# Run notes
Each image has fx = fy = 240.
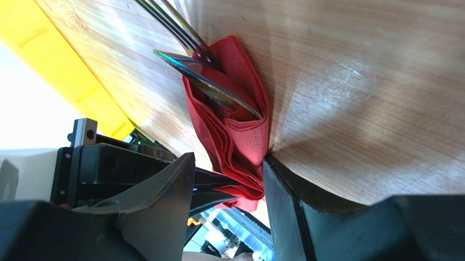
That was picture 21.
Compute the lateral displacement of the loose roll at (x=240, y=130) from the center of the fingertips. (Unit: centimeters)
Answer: 0.6 centimeters to the right
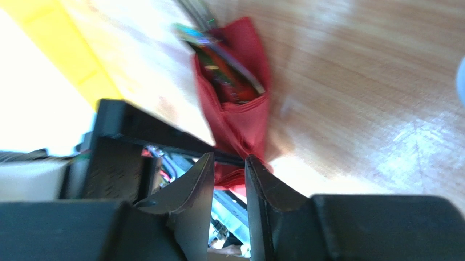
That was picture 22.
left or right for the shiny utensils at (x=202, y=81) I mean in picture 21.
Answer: Left
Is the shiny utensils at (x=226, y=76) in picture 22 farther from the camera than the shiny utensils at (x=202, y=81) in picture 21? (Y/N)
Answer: Y
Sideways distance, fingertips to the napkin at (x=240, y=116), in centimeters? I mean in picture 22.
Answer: 0.7 centimeters to the right
